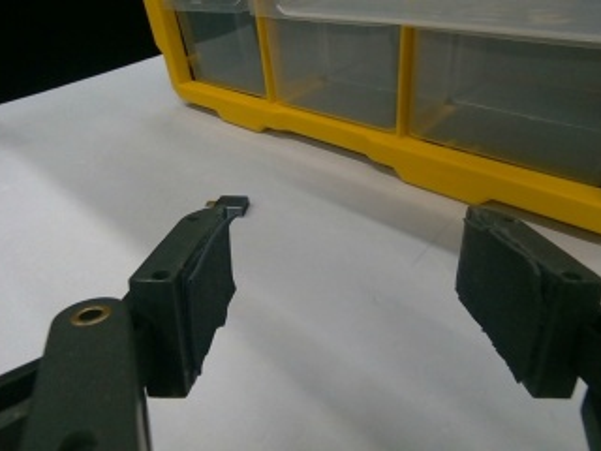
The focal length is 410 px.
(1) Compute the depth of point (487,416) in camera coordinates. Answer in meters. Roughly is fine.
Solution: Approximately 0.14 meters.
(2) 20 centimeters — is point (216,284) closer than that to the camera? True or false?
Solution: True.
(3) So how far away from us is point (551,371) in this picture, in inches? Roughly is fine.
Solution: Approximately 3 inches.
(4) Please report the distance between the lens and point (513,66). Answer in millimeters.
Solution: Approximately 195 millimeters.
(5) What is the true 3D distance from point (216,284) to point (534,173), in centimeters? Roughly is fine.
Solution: Approximately 19 centimeters.
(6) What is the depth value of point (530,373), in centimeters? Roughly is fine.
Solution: Approximately 8 centimeters.
